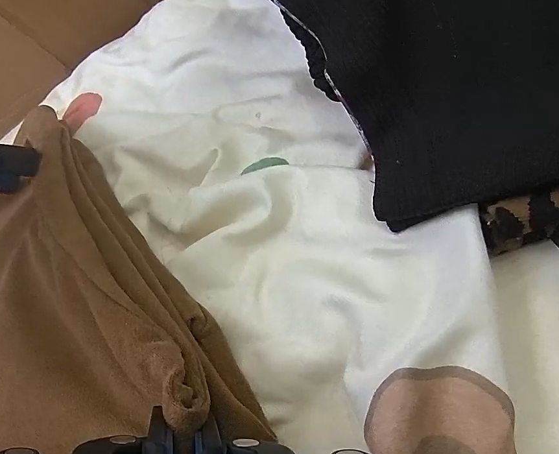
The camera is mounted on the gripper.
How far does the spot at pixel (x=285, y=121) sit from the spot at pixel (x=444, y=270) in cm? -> 13.0 centimeters
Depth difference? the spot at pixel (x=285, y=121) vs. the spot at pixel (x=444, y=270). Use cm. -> 9.6 centimeters
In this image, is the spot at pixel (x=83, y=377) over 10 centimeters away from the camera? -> yes
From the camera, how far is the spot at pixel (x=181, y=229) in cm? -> 23.3 centimeters
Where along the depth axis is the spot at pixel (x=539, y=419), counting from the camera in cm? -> 13.1 centimeters
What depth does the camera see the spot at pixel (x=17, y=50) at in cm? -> 43.6 centimeters
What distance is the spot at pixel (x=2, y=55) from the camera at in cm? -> 43.7 centimeters
